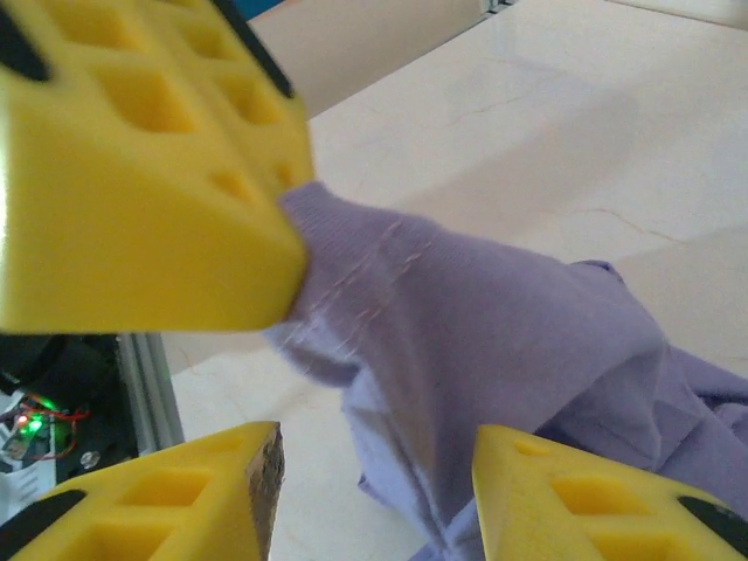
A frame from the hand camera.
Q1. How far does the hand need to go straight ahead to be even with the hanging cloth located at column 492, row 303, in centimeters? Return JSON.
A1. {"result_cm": 1.1}

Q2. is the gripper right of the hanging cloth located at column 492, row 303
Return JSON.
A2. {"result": false}

